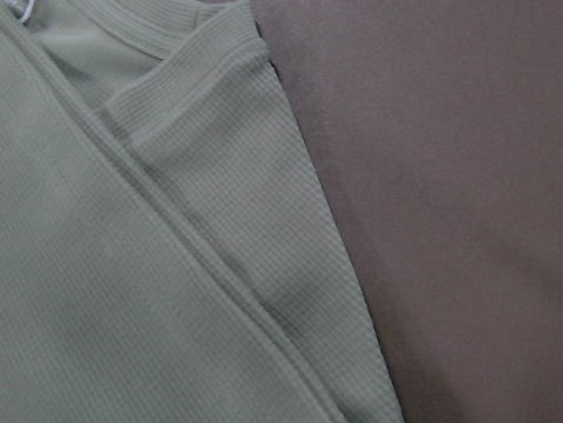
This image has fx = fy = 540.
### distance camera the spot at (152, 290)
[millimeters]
Estimated at 187 mm.

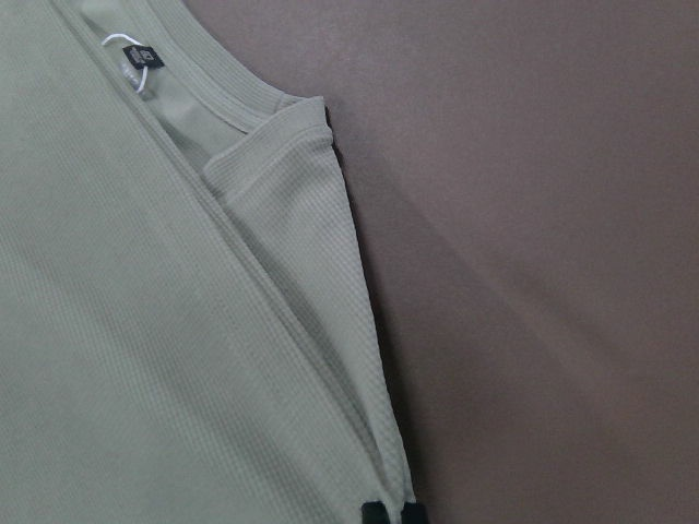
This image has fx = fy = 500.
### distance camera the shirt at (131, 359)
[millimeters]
Estimated at 224 mm.

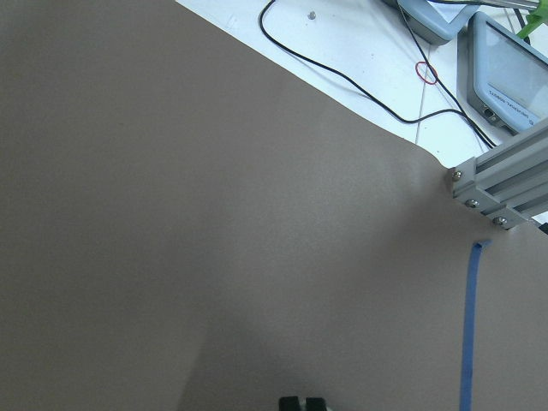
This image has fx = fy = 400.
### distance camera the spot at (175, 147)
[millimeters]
Estimated at 246 mm.

